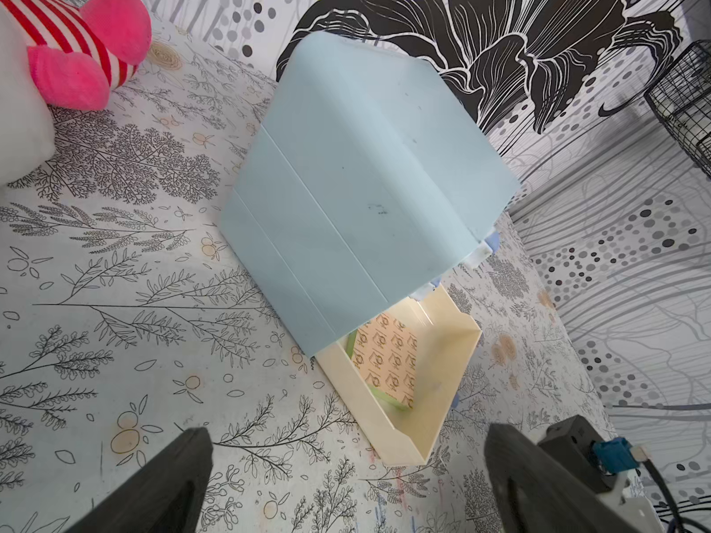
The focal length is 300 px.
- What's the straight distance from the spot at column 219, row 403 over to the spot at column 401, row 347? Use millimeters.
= 176
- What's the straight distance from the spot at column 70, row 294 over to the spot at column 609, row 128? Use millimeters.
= 921
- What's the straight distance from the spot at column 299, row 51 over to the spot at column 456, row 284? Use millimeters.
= 384
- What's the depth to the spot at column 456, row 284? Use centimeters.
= 46.4
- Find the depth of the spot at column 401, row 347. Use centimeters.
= 30.7
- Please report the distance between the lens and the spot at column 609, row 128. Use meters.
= 0.670
